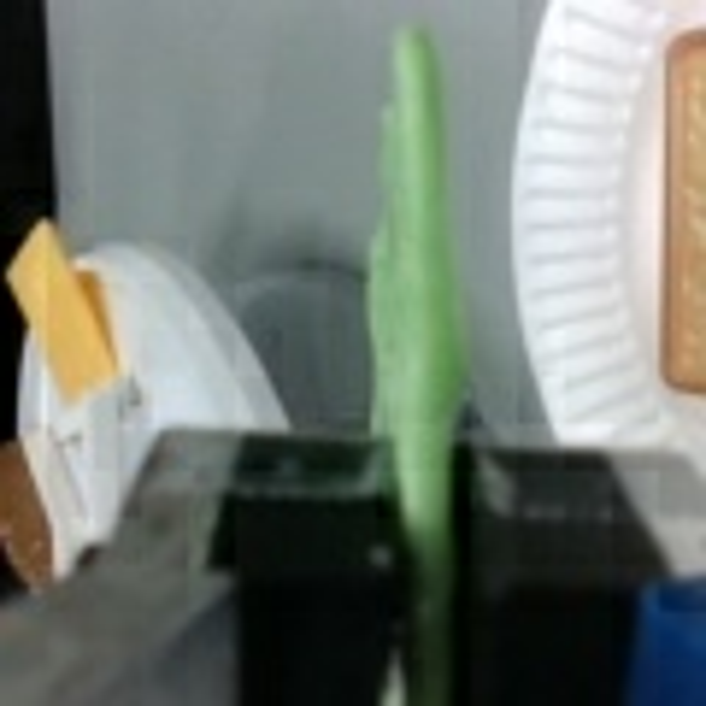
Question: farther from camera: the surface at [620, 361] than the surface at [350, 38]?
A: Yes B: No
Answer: B

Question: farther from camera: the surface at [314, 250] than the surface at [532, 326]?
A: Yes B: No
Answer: A

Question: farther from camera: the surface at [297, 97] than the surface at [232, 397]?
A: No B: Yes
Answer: B

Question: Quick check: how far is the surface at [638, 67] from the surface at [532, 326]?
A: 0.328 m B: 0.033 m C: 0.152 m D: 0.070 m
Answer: D

